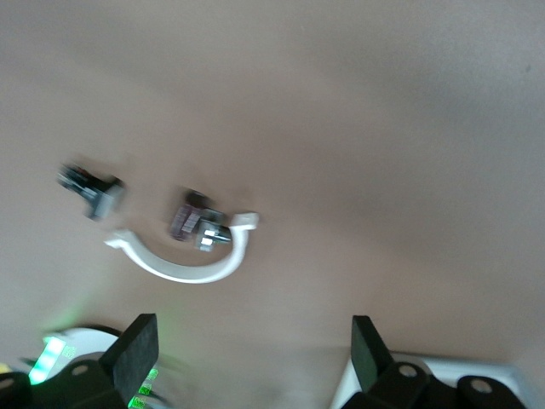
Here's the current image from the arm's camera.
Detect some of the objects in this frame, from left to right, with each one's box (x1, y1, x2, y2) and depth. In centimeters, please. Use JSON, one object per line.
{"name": "white curved plastic part", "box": [105, 213, 259, 284], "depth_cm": 42.8}
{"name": "small metal motor", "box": [169, 190, 232, 252], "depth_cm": 39.0}

